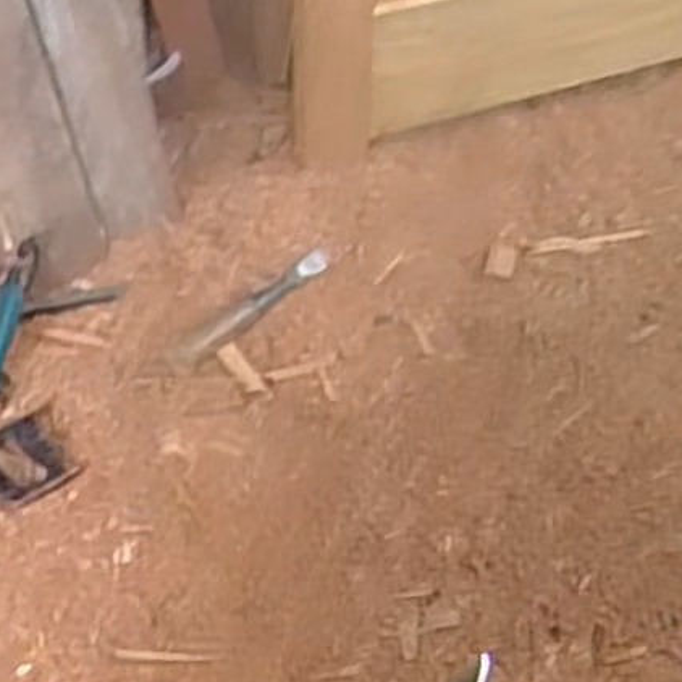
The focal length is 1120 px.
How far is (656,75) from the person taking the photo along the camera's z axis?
162.0 cm

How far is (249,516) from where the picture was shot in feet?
3.998

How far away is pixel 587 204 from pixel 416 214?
0.232m

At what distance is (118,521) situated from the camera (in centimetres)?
120.4

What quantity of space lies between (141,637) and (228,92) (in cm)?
78.3

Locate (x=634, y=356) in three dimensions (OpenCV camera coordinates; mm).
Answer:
(353, 18, 1359)

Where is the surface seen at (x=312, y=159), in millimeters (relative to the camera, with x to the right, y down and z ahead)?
(-38, -245, 1496)

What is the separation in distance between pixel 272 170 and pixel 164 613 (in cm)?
60.8

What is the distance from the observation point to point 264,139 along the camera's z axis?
4.978 ft

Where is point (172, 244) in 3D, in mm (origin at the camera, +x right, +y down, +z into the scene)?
(-213, -121, 1400)

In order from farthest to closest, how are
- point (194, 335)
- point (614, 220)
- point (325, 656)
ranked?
point (614, 220) > point (194, 335) > point (325, 656)

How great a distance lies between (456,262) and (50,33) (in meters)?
0.560

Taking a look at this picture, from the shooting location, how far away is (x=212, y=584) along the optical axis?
1181mm

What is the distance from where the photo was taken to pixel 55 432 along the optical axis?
123.9 centimetres

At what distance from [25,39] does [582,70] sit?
765mm

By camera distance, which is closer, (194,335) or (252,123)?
(194,335)

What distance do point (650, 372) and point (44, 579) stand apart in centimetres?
73.2

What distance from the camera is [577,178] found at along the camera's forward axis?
1.518m

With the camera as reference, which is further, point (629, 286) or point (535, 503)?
point (629, 286)

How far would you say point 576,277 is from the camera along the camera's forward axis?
1.416 meters

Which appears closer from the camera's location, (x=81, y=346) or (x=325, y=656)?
(x=325, y=656)

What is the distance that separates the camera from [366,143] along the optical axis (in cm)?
150.4

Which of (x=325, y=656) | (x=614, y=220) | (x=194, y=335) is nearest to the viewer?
(x=325, y=656)
